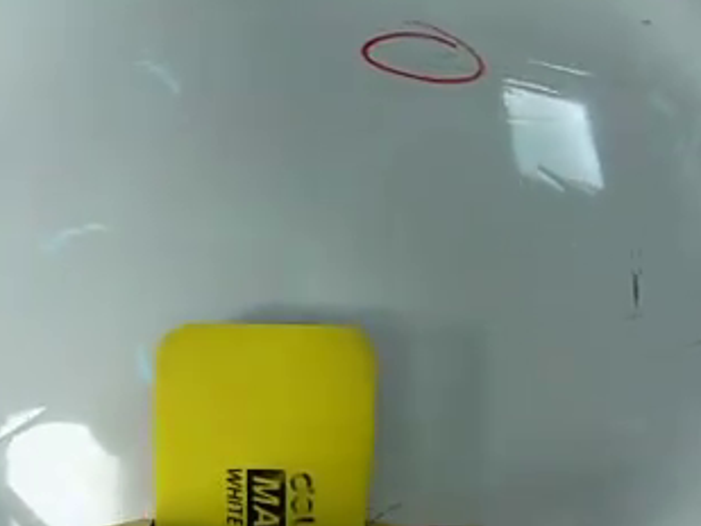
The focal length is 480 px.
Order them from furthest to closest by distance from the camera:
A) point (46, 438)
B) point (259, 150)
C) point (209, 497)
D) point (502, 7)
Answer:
1. point (502, 7)
2. point (259, 150)
3. point (46, 438)
4. point (209, 497)

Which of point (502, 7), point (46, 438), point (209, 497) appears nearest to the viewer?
point (209, 497)

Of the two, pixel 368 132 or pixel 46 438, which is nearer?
pixel 46 438

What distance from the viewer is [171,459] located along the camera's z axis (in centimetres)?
8.5

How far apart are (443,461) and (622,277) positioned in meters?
0.091

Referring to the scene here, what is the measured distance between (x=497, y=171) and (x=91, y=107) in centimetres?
13.8

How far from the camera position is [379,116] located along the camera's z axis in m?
0.152

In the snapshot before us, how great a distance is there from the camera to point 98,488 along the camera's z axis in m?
0.108

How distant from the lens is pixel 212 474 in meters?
0.086

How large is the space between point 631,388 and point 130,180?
0.178 m

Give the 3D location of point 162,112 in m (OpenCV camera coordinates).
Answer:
(-0.059, -0.051, 0.143)

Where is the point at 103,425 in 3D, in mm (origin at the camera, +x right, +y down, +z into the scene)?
(-68, 44, 114)

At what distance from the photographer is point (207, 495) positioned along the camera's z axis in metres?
0.085

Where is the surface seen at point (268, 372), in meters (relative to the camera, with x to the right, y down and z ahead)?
(-0.016, 0.022, 0.093)

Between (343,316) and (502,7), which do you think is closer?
(343,316)

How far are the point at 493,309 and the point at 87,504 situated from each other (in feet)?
0.433

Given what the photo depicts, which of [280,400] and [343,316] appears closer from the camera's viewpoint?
[280,400]

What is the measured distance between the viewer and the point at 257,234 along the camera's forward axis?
135 millimetres

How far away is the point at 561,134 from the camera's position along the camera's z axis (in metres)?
0.163

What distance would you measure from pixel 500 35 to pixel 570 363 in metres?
0.127

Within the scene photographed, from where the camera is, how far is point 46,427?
11.0cm

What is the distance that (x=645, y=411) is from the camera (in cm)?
14.0

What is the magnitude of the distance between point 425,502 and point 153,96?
152 mm
